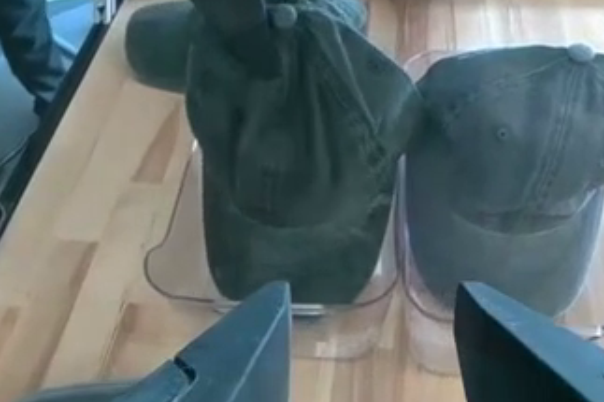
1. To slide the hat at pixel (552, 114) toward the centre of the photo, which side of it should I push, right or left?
Right
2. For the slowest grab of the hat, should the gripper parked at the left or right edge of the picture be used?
Left
